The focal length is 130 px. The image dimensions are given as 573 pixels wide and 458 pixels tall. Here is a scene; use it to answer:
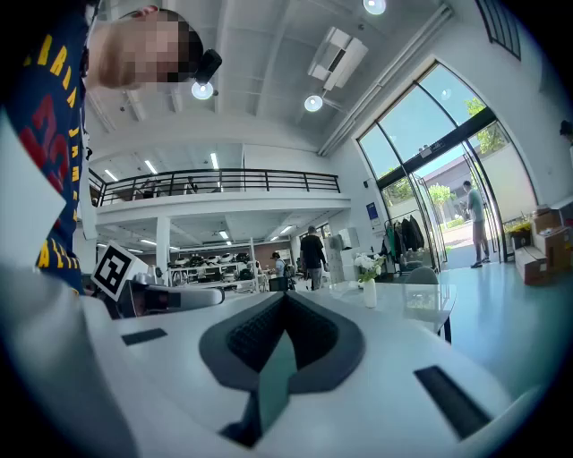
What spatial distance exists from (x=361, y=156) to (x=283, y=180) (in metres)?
2.244

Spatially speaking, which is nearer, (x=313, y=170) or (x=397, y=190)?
(x=397, y=190)

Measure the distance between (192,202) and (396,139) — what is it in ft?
15.447

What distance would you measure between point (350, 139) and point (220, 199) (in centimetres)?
386.6

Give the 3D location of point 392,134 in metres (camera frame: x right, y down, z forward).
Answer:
(2.443, -2.187, 2.376)

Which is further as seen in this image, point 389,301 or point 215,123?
point 215,123

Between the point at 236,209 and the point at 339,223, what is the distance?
3190 mm

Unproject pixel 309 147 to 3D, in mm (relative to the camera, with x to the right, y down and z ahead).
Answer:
(618, -2584, 4014)

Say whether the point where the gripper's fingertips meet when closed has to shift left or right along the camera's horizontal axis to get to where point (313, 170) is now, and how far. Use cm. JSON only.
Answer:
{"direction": "right", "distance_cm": 72.4}

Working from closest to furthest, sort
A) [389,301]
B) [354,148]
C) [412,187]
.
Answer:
[389,301]
[412,187]
[354,148]

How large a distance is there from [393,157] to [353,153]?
1178mm

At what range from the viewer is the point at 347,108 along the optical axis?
284.4 cm

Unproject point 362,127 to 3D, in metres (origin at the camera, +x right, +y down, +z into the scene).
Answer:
(1.957, -2.692, 2.925)

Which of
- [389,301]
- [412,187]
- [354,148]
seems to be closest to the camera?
[389,301]

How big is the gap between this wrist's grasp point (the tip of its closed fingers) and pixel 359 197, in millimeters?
3948

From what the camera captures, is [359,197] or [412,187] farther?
[359,197]

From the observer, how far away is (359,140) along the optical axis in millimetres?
3316

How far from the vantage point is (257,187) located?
123.91 inches

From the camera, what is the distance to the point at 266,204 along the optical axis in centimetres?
287.9

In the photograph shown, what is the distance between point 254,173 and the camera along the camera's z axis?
129.31 inches

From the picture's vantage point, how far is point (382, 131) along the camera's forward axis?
2.567 m

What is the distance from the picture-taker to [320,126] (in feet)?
12.989

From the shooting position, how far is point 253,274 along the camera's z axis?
2.592 metres

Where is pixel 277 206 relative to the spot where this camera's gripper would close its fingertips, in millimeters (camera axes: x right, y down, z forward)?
(-290, -491, 2848)

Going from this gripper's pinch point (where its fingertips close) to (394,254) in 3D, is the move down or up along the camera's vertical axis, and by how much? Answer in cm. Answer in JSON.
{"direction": "down", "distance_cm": 57.3}

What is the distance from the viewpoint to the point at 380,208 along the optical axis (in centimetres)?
289.8

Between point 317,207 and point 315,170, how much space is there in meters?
1.414
